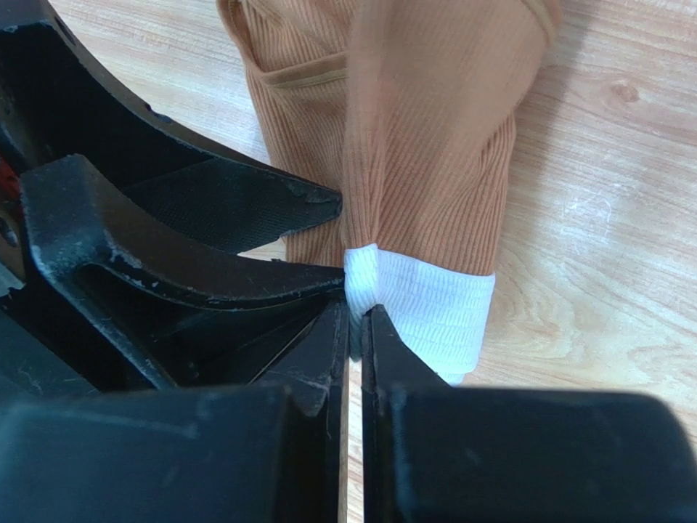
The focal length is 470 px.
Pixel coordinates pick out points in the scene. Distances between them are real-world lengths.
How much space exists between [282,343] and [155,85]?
0.513 ft

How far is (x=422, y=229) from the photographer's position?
0.14 meters

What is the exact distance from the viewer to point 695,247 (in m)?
0.16

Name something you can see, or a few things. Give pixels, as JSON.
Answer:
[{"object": "white band", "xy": [427, 306]}]

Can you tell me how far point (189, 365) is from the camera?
0.394 feet

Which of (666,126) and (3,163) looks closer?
(3,163)

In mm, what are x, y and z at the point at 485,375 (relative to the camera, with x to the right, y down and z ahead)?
(58, 49, 198)

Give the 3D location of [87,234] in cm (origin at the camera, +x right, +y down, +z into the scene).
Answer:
(-4.1, -0.4, 7.4)

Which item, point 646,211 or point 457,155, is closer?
point 457,155

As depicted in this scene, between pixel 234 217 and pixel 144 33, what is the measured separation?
114 mm

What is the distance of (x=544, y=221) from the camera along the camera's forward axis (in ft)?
0.57

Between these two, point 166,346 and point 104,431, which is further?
point 166,346

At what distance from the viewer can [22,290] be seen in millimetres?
87

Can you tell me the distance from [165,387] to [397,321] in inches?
2.71

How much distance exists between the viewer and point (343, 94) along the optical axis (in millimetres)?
179

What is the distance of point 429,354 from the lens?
152 mm

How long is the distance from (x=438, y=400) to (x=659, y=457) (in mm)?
15

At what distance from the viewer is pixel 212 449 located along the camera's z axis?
3.2cm
